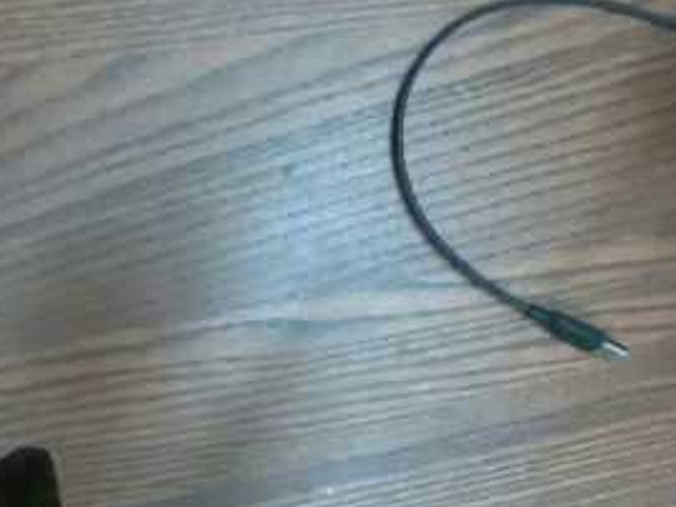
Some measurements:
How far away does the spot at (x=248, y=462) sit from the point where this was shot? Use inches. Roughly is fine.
14 in
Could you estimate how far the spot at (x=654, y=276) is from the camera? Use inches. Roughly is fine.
15 in
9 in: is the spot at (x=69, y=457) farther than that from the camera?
yes
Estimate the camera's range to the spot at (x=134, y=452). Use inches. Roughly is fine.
14 in
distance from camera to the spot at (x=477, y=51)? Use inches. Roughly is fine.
15 in
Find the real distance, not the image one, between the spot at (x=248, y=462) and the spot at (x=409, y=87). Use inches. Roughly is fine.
7 in
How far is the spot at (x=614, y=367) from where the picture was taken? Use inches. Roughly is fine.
15 in
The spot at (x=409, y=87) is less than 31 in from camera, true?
yes
